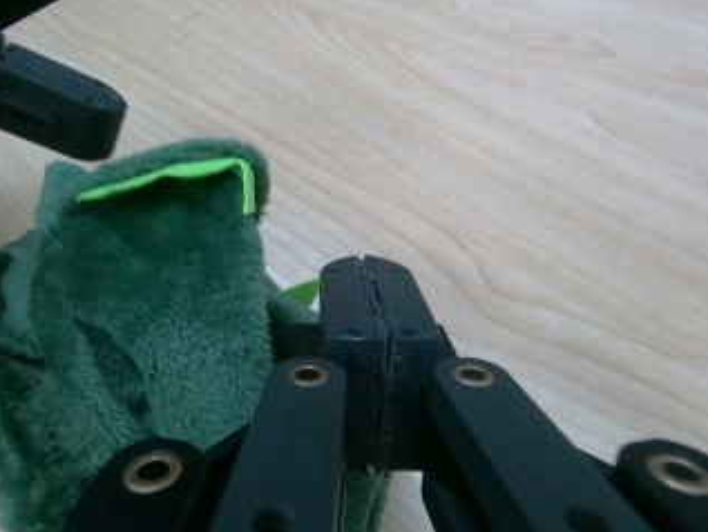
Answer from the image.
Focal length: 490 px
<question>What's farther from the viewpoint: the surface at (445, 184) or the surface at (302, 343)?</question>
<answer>surface at (445, 184)</answer>
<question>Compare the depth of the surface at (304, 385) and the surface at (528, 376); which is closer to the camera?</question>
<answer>surface at (304, 385)</answer>
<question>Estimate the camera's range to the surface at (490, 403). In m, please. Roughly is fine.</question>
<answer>0.07</answer>
